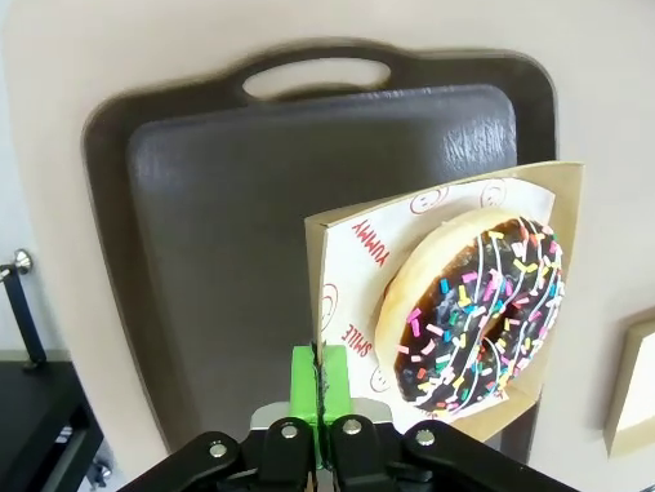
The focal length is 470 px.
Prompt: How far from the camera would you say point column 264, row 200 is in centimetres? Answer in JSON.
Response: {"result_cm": 29.0}

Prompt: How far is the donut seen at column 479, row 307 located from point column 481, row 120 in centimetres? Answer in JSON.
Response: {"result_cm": 16.3}

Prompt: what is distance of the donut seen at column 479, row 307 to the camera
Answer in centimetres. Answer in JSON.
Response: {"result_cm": 15.8}

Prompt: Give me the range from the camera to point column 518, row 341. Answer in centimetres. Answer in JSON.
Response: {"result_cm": 17.5}

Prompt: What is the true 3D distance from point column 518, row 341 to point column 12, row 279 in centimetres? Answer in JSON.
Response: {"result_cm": 135.7}

